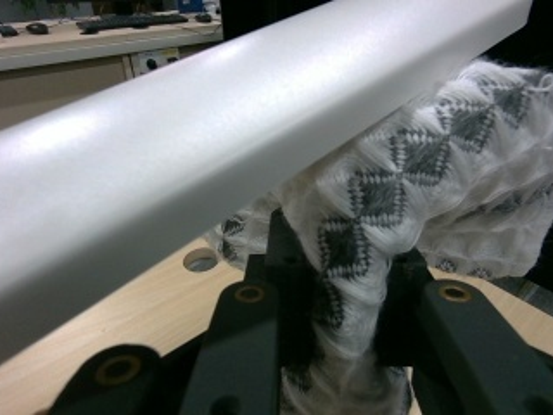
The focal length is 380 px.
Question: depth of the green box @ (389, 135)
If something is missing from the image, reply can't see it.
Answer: can't see it

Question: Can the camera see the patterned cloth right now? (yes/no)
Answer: Yes

